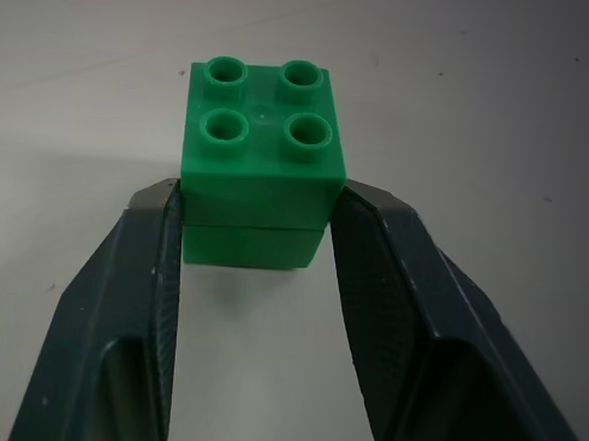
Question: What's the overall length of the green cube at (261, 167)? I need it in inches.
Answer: Approx. 1.8 inches.

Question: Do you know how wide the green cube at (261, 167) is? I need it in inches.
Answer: Approx. 1.2 inches.

